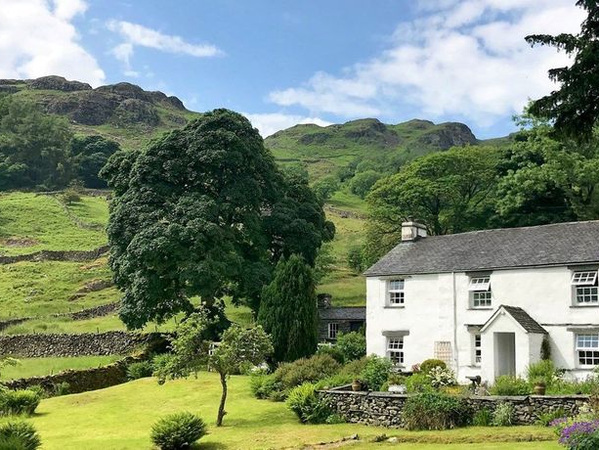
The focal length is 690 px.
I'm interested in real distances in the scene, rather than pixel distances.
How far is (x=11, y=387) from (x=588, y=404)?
22928mm

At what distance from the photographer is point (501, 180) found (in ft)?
167

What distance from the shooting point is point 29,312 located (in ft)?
178

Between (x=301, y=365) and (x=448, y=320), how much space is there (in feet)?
25.4

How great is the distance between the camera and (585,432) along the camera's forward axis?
48.9ft

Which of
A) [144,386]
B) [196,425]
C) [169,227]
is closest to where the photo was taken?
[196,425]

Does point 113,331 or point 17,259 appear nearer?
point 113,331

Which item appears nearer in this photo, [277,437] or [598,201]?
[277,437]

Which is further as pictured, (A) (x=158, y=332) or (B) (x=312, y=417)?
(A) (x=158, y=332)

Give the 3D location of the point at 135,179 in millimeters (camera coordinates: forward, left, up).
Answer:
(43242, 10319, 2855)

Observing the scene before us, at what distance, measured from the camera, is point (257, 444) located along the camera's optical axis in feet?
66.7

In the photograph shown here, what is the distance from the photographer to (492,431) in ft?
65.3

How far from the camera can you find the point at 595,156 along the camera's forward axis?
47.9m

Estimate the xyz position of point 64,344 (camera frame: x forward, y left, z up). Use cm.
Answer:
(4224, 1440, -735)

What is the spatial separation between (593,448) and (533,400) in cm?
693

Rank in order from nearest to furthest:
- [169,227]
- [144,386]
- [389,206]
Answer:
[144,386] < [169,227] < [389,206]

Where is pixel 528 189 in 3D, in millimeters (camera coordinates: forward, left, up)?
(48075, -15965, 2490)

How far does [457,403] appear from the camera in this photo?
21769 millimetres

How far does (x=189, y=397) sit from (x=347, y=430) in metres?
9.42

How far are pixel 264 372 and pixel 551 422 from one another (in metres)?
16.5

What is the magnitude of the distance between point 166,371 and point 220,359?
1.89 metres

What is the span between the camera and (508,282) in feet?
103

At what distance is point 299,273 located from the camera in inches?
1388
